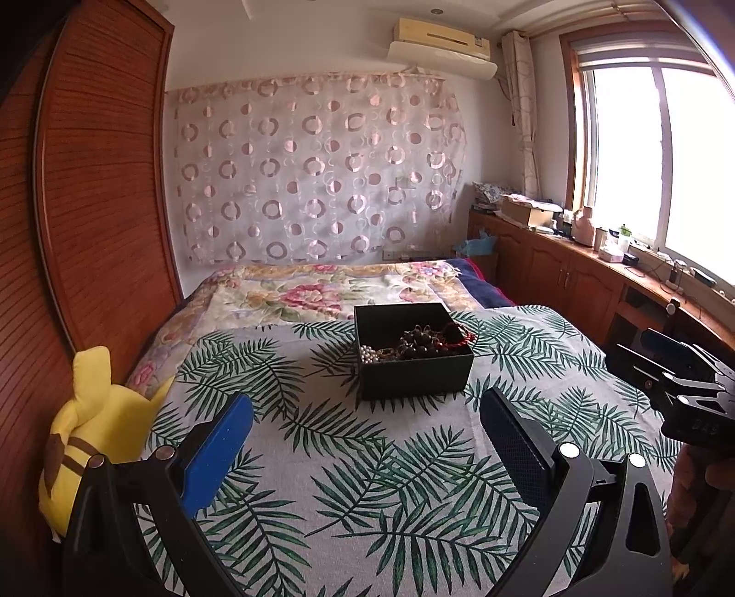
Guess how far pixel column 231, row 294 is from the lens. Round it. around 115 cm
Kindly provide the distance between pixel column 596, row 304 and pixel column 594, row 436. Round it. around 124 cm
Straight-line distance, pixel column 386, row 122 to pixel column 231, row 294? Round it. around 164 cm
